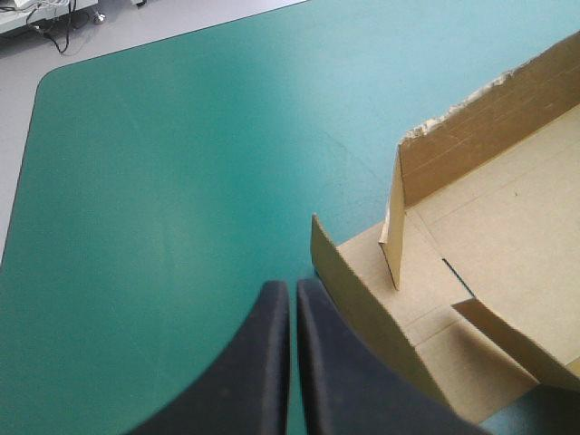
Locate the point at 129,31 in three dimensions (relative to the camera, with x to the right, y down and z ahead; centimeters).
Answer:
(-70.2, -73.4, 201.7)

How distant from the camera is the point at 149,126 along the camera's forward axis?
0.575 meters

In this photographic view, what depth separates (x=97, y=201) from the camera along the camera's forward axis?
53.0 centimetres

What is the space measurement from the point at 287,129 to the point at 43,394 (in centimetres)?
36.5

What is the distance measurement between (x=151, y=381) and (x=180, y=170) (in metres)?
0.229

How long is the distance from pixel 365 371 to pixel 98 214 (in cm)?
50.1

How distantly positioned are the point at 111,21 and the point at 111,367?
2.029 meters

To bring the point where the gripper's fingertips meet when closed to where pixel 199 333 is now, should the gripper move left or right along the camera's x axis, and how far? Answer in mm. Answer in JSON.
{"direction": "left", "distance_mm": 83}

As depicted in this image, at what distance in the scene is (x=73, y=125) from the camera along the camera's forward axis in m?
0.607

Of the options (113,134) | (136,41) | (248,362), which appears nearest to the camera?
(248,362)

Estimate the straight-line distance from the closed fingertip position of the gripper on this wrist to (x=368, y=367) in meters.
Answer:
0.046

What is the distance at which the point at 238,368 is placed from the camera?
77 millimetres

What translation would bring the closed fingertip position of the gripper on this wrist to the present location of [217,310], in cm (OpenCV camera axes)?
(-6.7, 7.9, 31.1)

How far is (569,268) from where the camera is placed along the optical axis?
377 mm

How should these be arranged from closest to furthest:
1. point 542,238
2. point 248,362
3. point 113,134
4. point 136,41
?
point 248,362 → point 542,238 → point 113,134 → point 136,41

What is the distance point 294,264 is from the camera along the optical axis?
17.18 inches

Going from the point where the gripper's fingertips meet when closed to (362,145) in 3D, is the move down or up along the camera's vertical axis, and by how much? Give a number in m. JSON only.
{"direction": "up", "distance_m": 0.086}

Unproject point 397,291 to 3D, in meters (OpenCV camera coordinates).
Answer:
(0.098, 0.085, 0.399)

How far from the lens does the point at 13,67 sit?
207.6 centimetres

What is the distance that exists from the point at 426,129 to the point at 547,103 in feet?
0.476

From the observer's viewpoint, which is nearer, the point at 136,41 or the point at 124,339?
the point at 124,339

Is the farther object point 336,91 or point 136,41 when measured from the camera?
point 136,41

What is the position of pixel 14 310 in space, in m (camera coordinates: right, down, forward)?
(-0.288, 0.122, 0.480)

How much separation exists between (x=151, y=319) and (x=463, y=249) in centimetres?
30.1

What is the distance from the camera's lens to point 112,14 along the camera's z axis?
2.113 meters

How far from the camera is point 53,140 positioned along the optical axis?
600 mm

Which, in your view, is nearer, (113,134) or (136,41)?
(113,134)
